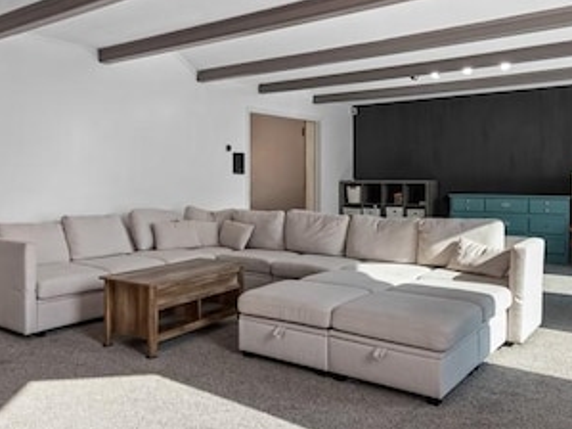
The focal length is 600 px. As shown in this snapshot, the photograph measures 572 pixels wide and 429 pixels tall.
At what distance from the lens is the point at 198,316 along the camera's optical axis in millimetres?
4651

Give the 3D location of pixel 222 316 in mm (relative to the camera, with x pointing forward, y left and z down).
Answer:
(4714, 510, 800)

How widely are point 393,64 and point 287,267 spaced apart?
3220mm

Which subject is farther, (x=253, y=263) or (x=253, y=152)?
(x=253, y=152)

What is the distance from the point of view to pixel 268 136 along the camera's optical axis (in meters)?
9.63

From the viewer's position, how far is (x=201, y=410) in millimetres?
3073

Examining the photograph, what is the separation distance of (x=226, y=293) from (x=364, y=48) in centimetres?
286

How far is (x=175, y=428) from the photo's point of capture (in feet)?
9.37

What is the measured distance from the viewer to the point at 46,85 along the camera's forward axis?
18.0 ft

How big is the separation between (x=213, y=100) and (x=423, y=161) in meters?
3.90

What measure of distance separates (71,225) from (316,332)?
279cm

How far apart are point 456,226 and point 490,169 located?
4.66 meters

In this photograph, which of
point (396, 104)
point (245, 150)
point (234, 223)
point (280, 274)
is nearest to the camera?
point (280, 274)

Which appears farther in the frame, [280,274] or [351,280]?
[280,274]

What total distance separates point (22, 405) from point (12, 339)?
1.35 metres

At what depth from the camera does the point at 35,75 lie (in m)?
5.37

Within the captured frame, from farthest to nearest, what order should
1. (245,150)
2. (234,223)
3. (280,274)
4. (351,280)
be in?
1. (245,150)
2. (234,223)
3. (280,274)
4. (351,280)

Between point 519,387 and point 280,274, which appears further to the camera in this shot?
point 280,274

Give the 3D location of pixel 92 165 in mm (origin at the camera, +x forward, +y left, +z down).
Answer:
(5933, 1982, -499)

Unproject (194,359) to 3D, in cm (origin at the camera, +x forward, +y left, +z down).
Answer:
(393, 61, 95)

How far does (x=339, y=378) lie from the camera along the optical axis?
3614 mm

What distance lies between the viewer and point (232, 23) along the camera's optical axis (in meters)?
5.07

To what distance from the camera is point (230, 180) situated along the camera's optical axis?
793cm
